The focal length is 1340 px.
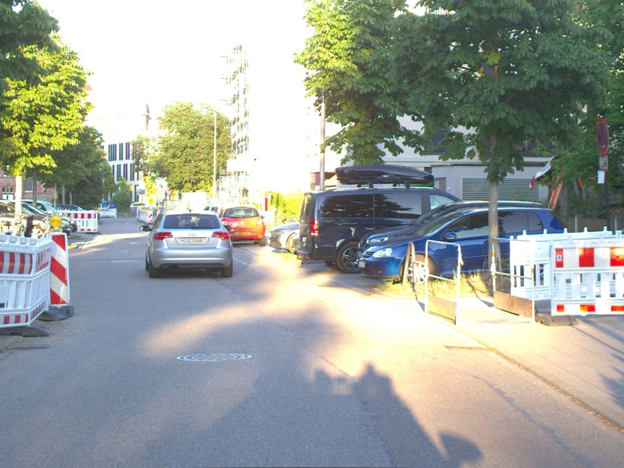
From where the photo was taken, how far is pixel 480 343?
629 inches

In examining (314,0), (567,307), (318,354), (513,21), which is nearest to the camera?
(318,354)

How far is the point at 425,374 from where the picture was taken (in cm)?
1263

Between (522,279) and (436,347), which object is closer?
(436,347)

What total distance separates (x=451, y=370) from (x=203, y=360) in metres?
2.51

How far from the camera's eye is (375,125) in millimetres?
35299

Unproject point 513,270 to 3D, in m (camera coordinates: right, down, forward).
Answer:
(3.58, 0.64, 23.79)

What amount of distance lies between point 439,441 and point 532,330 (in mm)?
8253

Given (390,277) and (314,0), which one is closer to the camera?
(390,277)

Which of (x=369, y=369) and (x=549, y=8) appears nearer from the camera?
(x=369, y=369)

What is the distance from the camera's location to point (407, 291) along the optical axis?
2316cm

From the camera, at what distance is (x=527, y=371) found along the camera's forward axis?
1328 cm

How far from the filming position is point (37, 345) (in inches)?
605

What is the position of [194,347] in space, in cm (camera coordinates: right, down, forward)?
(-131, 125, 1485)

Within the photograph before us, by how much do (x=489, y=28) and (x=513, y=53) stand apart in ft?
4.74

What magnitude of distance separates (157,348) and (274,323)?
3.23 metres

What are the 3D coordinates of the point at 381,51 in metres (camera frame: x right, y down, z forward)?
(1.79, -4.69, 34.58)

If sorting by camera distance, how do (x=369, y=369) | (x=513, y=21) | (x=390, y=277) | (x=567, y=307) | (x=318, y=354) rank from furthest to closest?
(x=390, y=277), (x=513, y=21), (x=567, y=307), (x=318, y=354), (x=369, y=369)

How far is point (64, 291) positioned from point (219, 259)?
7585 mm

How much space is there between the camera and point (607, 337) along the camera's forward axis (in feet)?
52.8

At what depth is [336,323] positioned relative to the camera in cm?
1785

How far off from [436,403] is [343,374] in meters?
1.82

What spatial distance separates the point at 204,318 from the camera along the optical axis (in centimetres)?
1844
